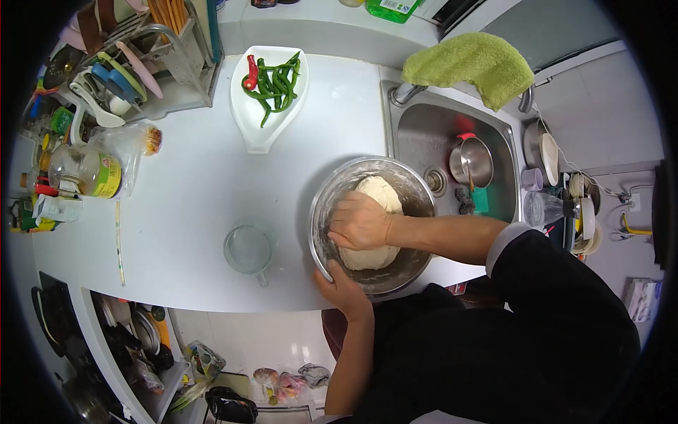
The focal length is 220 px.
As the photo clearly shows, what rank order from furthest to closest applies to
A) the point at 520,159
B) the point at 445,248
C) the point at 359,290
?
the point at 520,159 > the point at 359,290 > the point at 445,248

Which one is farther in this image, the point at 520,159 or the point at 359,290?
the point at 520,159

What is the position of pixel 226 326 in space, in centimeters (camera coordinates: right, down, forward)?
(-73.2, 71.9, 111.1)

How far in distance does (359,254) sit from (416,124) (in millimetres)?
557

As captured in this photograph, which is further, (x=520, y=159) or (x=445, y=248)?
(x=520, y=159)

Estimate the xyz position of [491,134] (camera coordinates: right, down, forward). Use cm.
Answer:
(62.0, -32.8, 69.7)

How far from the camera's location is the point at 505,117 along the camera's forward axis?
0.662m

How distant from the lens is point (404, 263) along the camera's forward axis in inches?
16.86

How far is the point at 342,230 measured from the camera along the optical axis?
37.0 centimetres

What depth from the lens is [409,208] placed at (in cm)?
45.1

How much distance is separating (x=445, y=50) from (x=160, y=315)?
1.603 metres

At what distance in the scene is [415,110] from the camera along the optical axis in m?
0.686

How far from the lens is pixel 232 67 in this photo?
1.251ft

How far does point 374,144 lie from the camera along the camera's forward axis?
0.470 meters

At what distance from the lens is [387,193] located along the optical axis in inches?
16.48

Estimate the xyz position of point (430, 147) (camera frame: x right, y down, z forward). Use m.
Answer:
(0.339, -0.252, 0.746)

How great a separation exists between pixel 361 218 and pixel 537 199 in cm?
84.0

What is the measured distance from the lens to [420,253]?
41.7 centimetres

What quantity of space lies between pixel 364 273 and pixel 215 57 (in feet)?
1.809

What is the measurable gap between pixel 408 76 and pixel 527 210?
0.754 meters

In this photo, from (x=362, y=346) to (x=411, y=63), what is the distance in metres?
0.539

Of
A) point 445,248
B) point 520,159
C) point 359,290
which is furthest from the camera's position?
point 520,159
